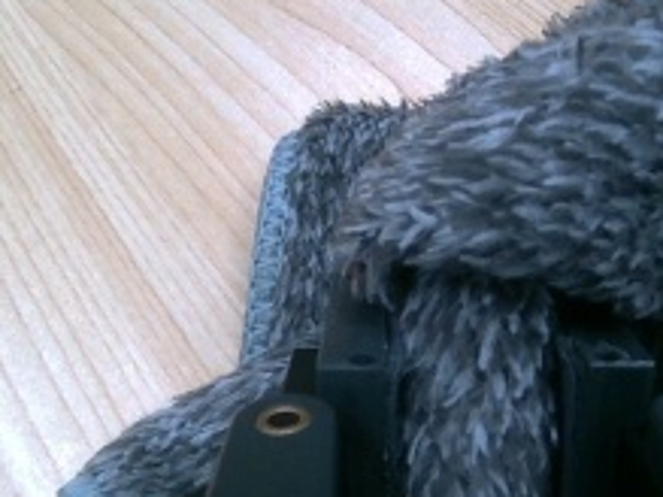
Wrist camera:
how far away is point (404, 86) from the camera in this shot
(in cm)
15.5

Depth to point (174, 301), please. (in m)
0.132

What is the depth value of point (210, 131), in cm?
15.2

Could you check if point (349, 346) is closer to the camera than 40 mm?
no

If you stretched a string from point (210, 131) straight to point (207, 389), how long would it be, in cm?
7.2

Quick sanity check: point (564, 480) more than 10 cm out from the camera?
no

